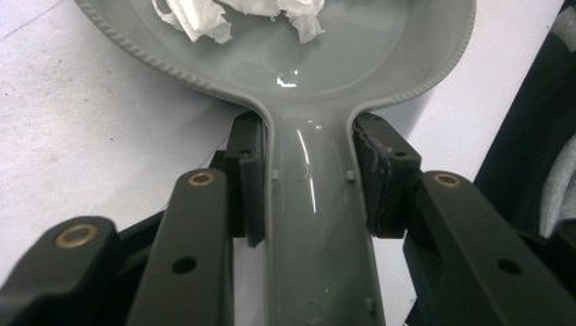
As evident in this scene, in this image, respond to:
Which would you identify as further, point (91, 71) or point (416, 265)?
point (91, 71)

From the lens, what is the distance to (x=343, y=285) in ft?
0.27

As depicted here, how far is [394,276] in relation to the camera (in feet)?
0.41

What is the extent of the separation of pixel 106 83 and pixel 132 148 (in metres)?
0.03

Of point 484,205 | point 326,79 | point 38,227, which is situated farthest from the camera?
point 326,79

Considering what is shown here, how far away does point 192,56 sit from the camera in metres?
0.12

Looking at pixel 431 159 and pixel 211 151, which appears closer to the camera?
pixel 211 151

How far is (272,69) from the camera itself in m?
0.13

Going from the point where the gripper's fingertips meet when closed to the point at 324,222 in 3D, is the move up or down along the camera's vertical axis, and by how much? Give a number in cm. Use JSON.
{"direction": "down", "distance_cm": 2.2}

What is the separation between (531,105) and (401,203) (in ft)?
0.48

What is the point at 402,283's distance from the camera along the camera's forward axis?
0.12m

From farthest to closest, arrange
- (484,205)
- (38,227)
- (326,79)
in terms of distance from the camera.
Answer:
1. (326,79)
2. (38,227)
3. (484,205)

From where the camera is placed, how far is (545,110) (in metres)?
0.17

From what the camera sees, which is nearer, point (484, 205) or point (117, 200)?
point (484, 205)

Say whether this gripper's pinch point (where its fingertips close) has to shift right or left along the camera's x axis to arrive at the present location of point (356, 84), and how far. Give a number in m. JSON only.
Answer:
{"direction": "right", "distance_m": 0.026}

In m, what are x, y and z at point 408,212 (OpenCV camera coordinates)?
(0.034, 0.014, 0.082)

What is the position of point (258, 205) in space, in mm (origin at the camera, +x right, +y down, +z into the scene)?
(-8, 12, 85)

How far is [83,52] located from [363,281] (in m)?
0.14

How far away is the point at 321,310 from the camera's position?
78mm

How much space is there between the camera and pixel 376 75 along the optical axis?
13.7 cm

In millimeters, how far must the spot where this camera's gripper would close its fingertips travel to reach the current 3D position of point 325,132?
12

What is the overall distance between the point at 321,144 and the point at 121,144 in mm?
78

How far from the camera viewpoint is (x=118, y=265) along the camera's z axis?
63 millimetres

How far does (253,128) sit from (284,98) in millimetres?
29

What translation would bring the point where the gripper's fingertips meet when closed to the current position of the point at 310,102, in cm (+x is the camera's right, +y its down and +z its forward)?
(0.4, -1.9, 0.6)

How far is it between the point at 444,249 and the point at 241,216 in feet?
0.17

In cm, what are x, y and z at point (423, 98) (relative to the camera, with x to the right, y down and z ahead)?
(7.0, -3.4, 15.2)
